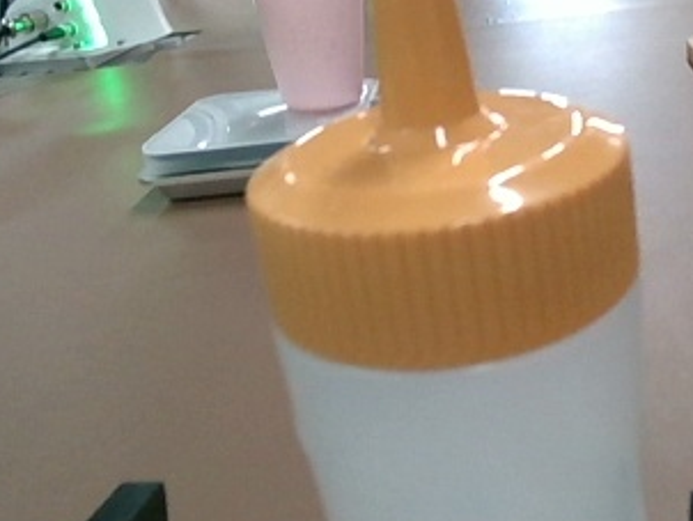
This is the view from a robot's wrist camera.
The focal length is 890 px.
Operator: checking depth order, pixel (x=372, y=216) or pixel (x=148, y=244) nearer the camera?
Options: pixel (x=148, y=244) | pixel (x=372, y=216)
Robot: pixel (x=372, y=216)
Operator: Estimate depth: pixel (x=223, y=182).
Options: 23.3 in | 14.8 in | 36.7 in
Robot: 23.3 in
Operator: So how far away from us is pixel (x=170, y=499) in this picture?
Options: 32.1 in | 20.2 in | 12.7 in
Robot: 12.7 in
